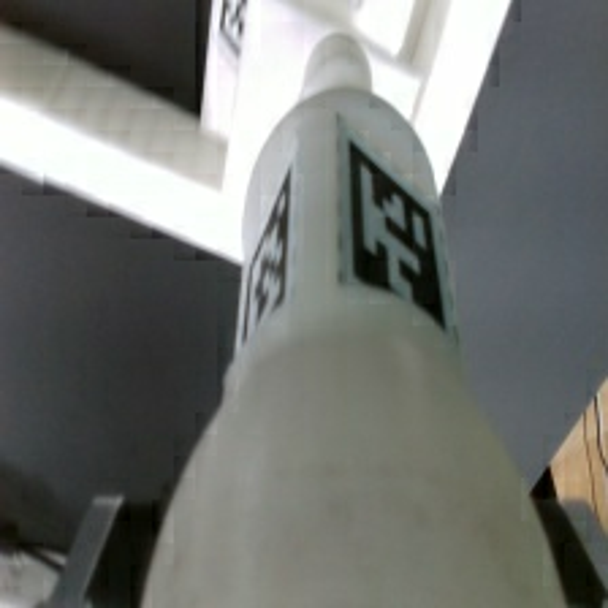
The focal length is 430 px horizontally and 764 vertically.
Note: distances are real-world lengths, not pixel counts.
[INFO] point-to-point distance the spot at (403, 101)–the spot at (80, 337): 23 cm
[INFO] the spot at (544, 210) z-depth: 24 cm
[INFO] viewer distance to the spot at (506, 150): 22 cm
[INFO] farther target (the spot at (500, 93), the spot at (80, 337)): the spot at (80, 337)
